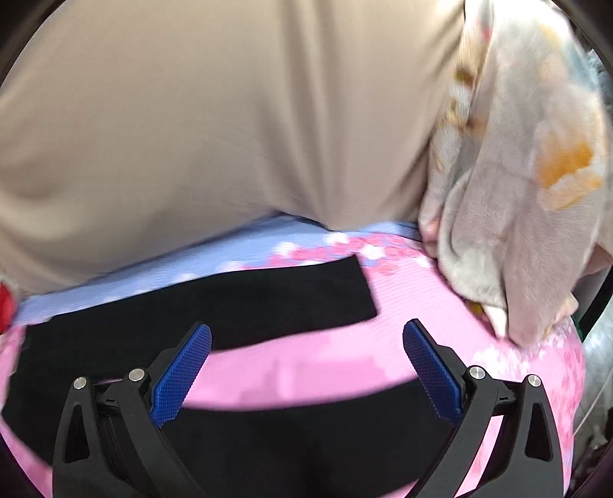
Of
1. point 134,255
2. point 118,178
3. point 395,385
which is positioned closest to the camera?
point 395,385

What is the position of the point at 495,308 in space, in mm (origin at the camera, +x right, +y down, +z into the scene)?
(309, 83, 293)

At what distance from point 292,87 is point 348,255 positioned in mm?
292

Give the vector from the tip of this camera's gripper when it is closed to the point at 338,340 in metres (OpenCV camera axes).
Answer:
(0.040, 0.071, 0.168)

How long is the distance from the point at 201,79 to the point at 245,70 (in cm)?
6.2

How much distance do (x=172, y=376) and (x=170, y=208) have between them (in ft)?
1.158

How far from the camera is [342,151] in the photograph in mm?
351

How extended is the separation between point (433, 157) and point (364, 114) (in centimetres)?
12.8

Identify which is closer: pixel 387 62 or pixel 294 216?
pixel 387 62

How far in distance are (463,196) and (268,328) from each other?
13.48 inches

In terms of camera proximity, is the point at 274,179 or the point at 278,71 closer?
the point at 278,71

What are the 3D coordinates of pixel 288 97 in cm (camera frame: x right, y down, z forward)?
(-2.7, -23.2, 28.3)

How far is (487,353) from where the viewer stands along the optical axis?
0.236 metres

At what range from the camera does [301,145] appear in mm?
340

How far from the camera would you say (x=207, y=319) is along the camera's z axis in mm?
325

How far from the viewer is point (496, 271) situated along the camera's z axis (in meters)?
0.291

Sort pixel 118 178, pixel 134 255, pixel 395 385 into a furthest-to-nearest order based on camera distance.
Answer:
pixel 134 255
pixel 118 178
pixel 395 385

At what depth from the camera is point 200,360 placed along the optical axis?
0.321ft

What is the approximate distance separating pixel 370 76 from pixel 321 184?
203 millimetres

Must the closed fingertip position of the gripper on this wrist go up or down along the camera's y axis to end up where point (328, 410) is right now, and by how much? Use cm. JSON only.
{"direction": "down", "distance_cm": 13.3}

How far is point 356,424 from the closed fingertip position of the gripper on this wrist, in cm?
17.0

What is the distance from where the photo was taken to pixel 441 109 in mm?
293

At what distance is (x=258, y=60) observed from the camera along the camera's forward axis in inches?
9.27

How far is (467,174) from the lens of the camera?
276mm

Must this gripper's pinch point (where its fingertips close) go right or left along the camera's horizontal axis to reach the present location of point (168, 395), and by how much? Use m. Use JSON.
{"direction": "left", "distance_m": 0.051}

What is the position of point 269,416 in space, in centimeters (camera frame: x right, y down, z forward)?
(-4.3, 17.9, 22.3)

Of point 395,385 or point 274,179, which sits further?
point 274,179
